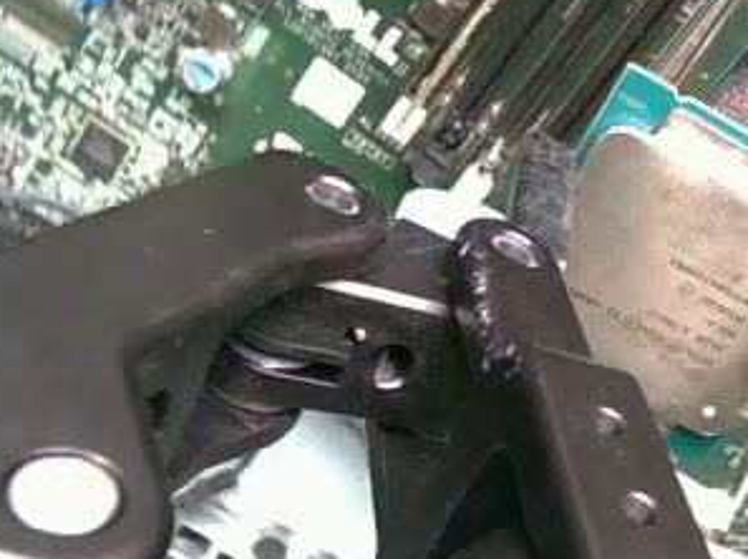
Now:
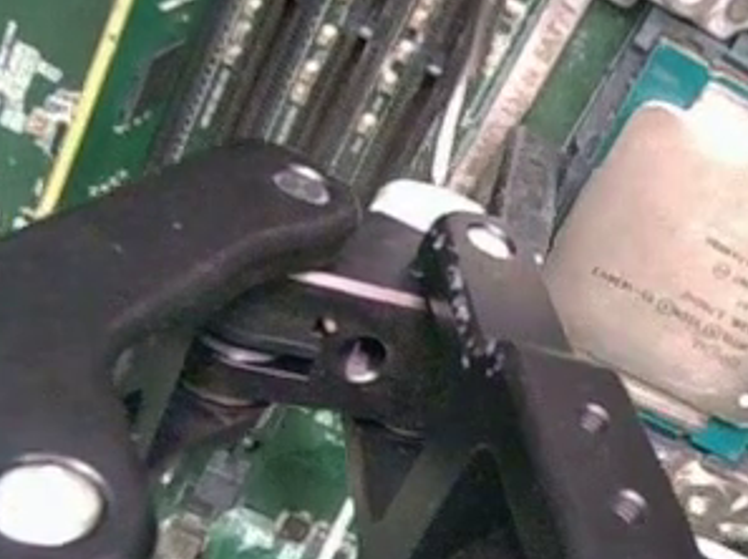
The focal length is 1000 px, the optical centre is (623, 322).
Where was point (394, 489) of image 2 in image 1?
on the gripper
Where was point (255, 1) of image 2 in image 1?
out of view
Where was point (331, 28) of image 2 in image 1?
out of view
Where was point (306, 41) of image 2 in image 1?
out of view
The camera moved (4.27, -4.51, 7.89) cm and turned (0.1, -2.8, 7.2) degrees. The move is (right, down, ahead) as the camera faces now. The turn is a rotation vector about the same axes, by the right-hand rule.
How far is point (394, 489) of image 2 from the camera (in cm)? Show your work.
Match in image 1: it moves with the camera, so can't triangulate
Depth ≈ 10.5 cm
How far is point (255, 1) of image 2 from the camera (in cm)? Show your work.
Match in image 1: out of view, so can't triangulate
Depth ≈ 13.4 cm
